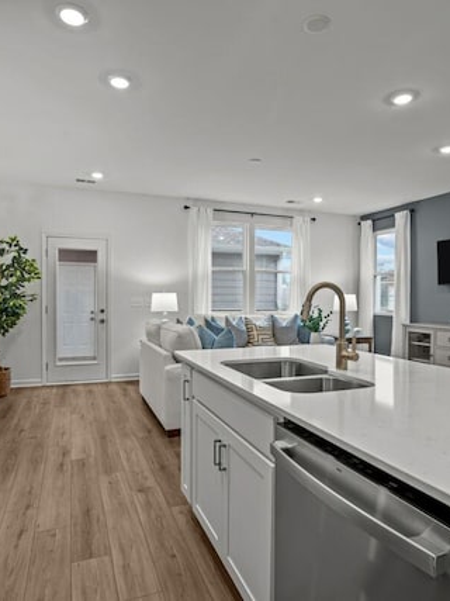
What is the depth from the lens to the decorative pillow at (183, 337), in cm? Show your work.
Edges: (160, 337), (198, 337)
Real span across the line of sight ≈ 33.7 cm
Span in the image = 198 - 160 = 38 px
Focal length ≈ 420 px
Distance from the camera = focal length * real span / span in the image = 420 * 33.7 / 38 = 372.5 cm
